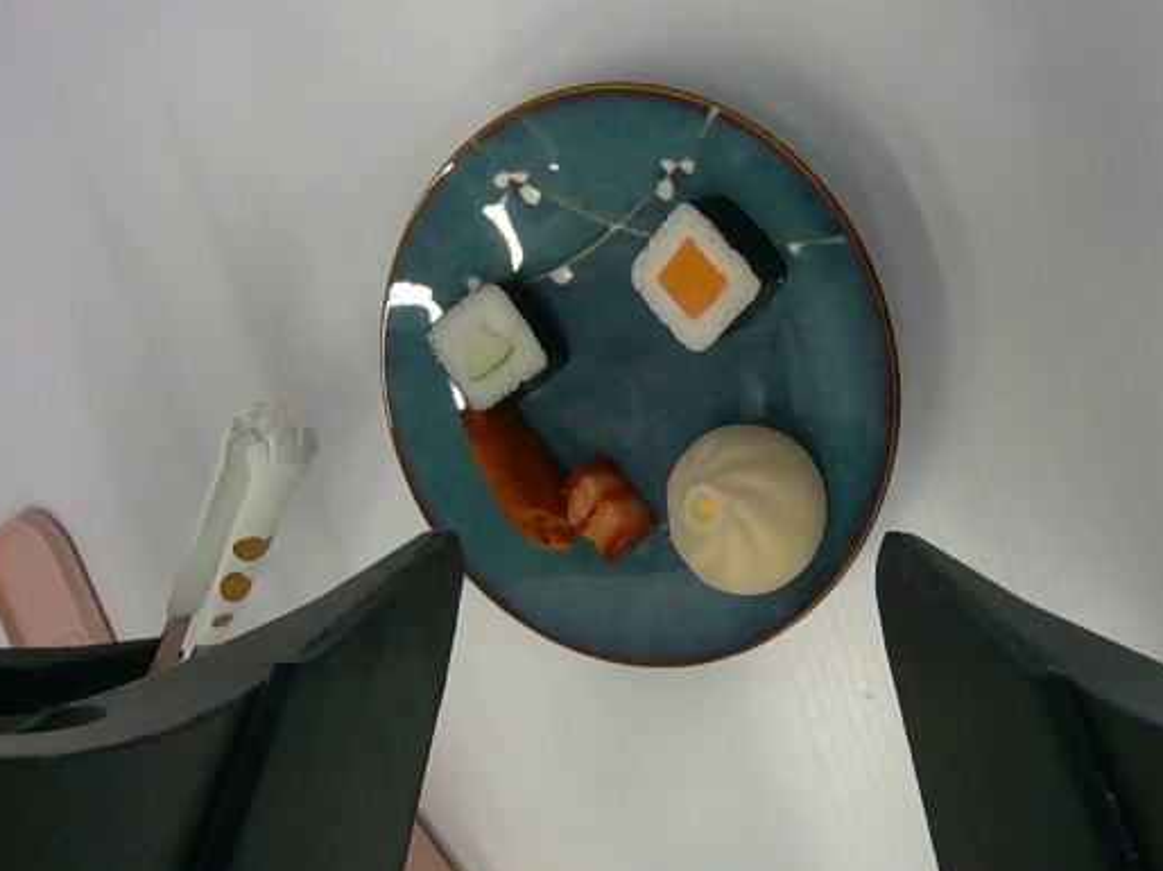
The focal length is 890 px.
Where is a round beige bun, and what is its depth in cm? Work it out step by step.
Pixel: (743, 510)
Edges: (746, 426), (746, 596)
Apparent span = 596 − 426 = 170 px
Real span ≈ 5.7 cm
Distance = focal length × real span / apparent span = 890 × 5.7 / 170 = 29.8 cm
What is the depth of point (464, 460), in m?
0.373
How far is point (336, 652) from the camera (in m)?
0.096
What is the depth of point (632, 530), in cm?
34.1
